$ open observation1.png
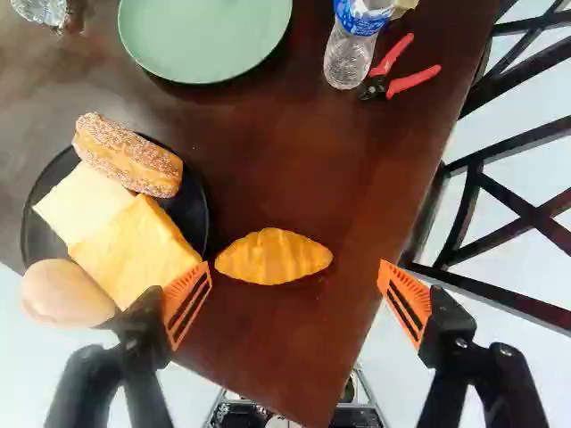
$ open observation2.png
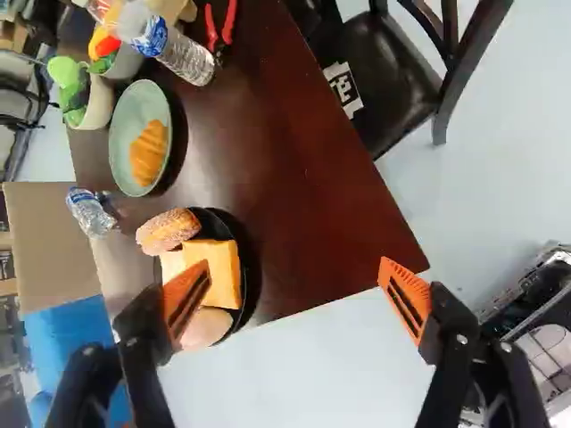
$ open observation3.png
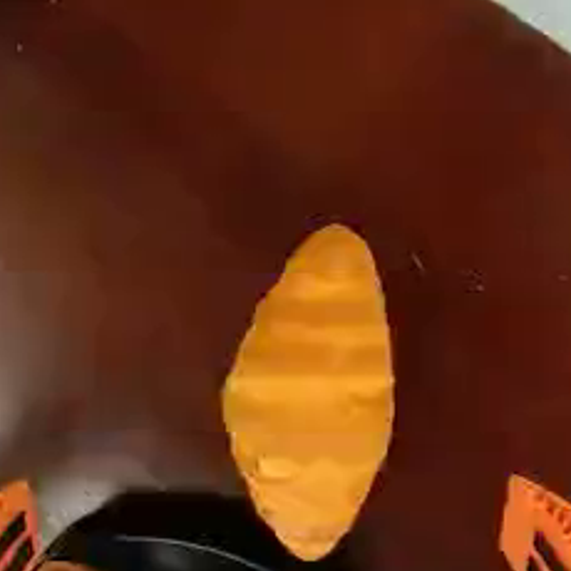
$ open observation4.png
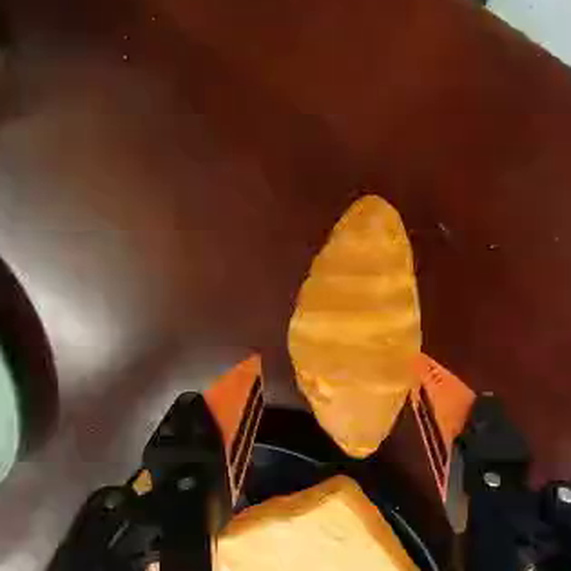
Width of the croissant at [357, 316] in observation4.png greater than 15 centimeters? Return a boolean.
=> false
